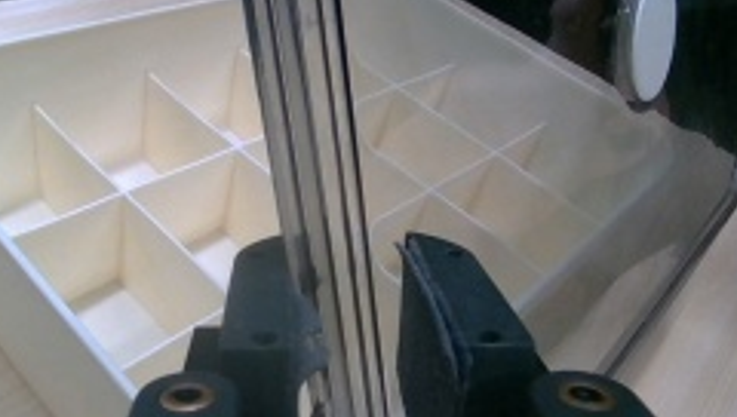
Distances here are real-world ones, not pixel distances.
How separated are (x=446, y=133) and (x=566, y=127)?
6.8 centimetres

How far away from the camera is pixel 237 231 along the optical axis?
0.297m

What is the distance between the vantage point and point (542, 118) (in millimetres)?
188

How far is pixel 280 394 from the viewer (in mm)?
77

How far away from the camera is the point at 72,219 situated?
22.1cm

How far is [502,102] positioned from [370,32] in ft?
0.242

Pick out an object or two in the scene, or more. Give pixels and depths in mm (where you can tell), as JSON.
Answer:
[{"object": "white disc", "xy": [652, 38]}, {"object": "tray", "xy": [16, 295], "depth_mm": 183}, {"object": "lid", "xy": [495, 65], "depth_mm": 168}]

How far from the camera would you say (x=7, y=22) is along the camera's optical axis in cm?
38.3

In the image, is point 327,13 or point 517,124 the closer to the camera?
point 327,13

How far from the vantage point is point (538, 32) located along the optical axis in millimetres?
183

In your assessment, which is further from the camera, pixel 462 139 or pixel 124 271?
pixel 124 271

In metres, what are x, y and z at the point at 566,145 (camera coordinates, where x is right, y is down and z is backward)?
(0.056, -0.018, -0.201)

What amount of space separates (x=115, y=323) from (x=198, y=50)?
141 millimetres

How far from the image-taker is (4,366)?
22.1cm

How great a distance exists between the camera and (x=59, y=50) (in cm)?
25.6

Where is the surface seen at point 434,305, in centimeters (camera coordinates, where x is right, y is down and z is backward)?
(0.8, 1.3, -8.7)

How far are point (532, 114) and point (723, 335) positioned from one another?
0.252 m

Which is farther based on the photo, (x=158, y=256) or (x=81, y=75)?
(x=81, y=75)
